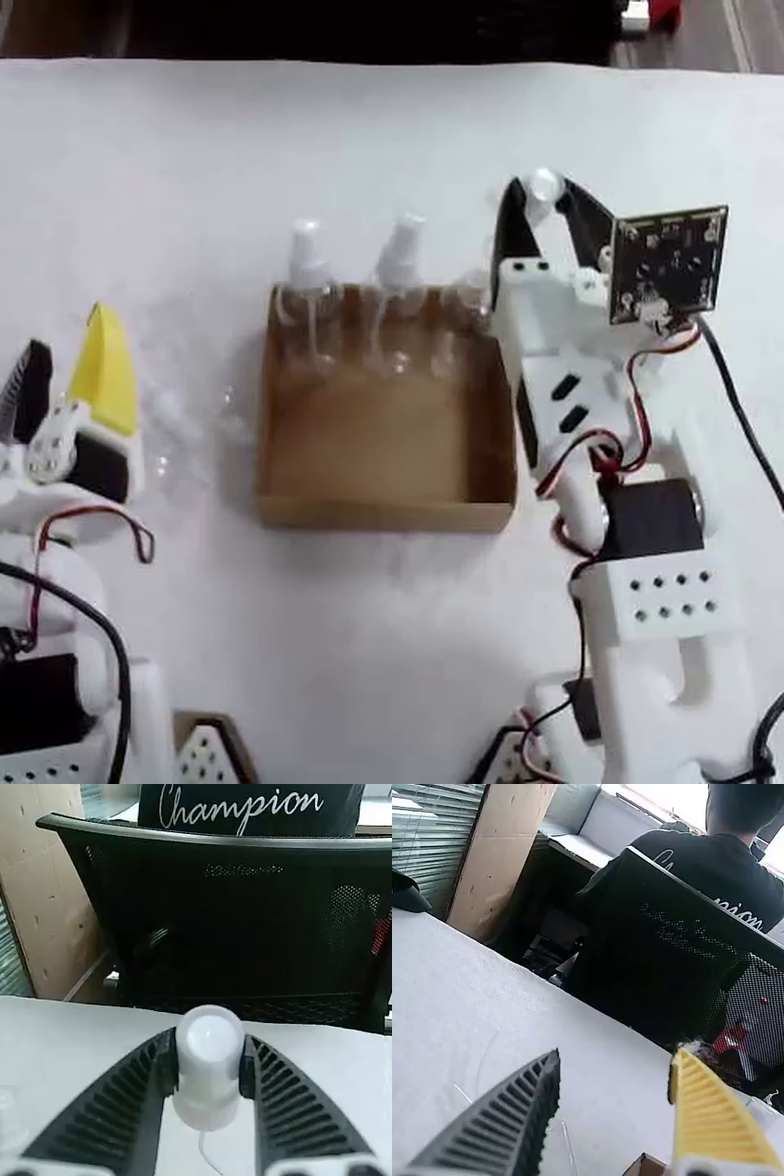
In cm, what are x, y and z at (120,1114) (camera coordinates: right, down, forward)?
(-1.7, 3.1, 9.7)

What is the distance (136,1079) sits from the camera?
110 mm

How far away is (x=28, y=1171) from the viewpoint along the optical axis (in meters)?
0.076

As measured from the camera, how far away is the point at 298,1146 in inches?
3.34

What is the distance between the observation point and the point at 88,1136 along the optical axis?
0.296ft

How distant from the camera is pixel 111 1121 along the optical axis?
0.095 m

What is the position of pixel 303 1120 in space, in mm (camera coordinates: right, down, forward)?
(24, 31, 92)

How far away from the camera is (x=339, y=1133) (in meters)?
0.087

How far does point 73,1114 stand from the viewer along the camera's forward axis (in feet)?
0.315

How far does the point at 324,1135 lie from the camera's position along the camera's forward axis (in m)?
0.087

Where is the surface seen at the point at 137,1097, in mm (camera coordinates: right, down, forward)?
(-14, 29, 103)

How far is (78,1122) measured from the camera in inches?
3.68
